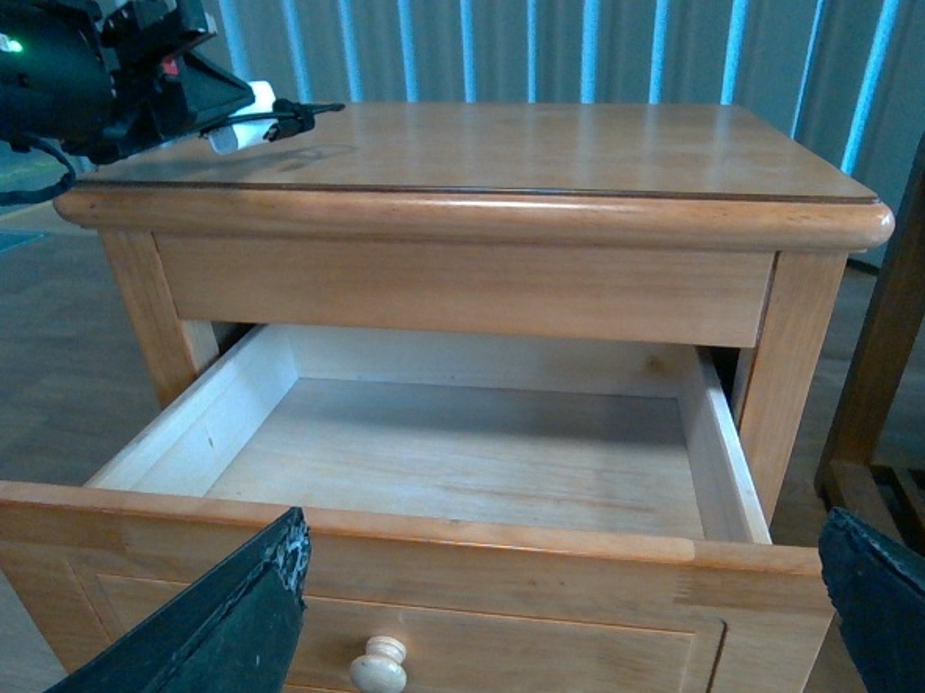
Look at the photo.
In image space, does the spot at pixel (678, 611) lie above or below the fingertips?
below
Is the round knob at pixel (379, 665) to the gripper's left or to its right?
left
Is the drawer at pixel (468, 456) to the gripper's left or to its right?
left
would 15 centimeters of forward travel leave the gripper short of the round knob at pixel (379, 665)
no
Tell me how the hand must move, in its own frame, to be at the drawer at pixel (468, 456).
3.4 centimeters to the left, then 20.8 centimeters down, then 29.7 centimeters forward
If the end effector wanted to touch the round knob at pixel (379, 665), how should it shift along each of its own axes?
6.0 centimeters to the left, then 16.7 centimeters down, then 9.3 centimeters forward
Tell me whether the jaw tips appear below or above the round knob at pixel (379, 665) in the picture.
above
